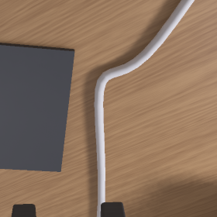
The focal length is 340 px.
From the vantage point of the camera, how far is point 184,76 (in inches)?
8.05

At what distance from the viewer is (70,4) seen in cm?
17.3

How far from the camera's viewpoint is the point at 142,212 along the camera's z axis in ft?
0.87

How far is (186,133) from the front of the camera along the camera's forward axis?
8.96 inches
